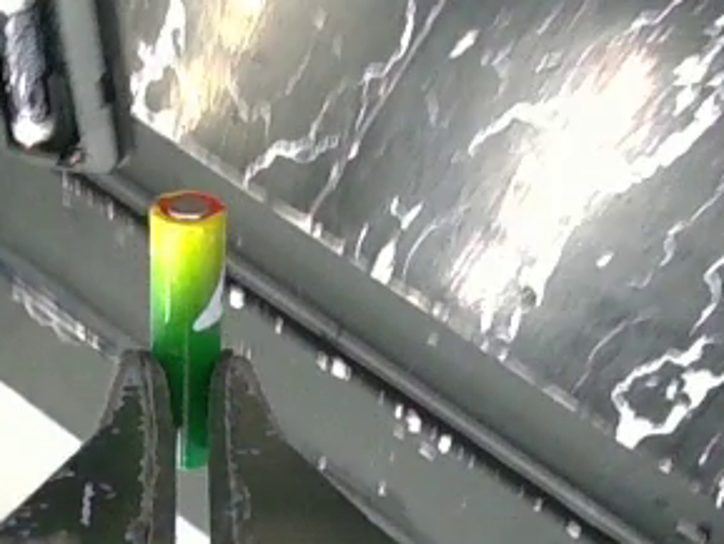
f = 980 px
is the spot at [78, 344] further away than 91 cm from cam No.
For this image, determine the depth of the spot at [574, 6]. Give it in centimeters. The camera is 31.8 cm from the spot at [574, 6].
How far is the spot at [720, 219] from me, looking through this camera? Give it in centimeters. The camera is 33.2 cm from the spot at [720, 219].
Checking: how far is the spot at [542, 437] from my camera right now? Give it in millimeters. Looks like 391 mm.
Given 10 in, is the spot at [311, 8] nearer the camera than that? No.
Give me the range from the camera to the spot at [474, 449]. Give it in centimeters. It's roughly 39.7 cm from the lens.
